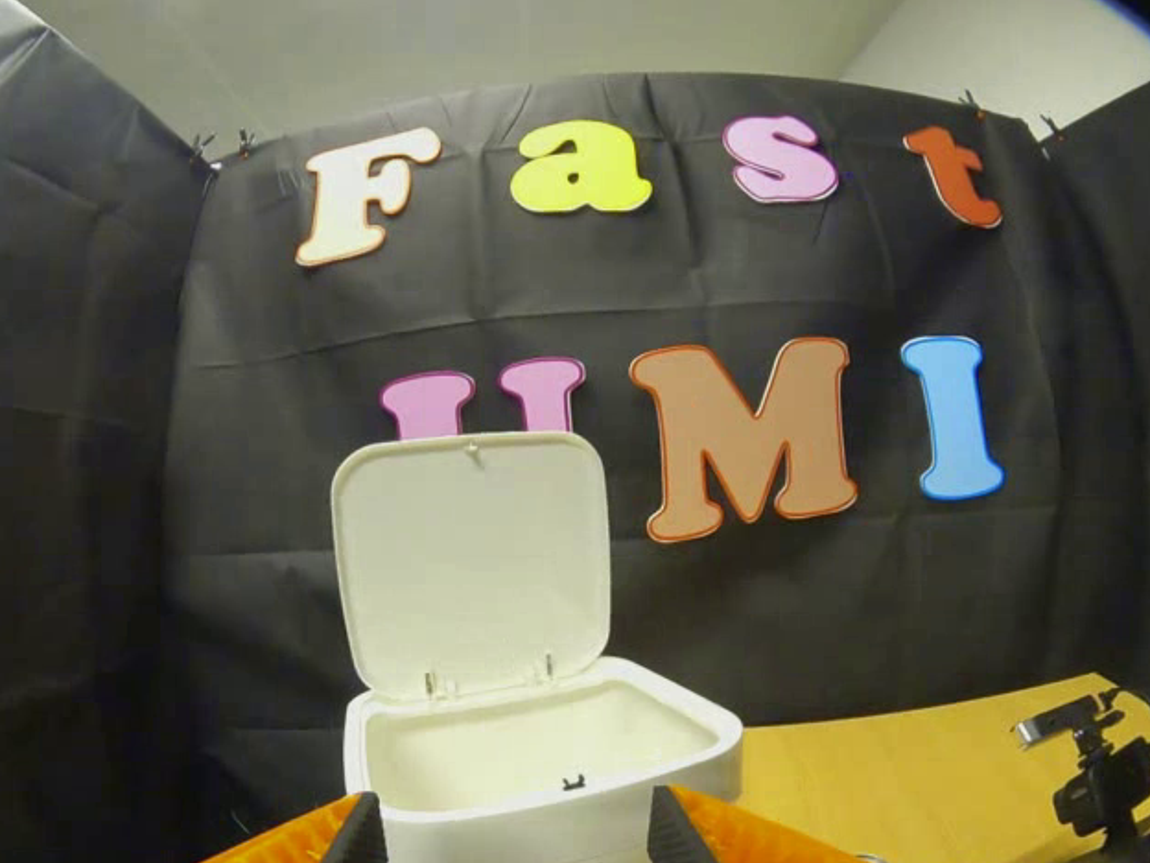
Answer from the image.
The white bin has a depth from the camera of 39.2 centimeters.
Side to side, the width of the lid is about 18.5 centimeters.
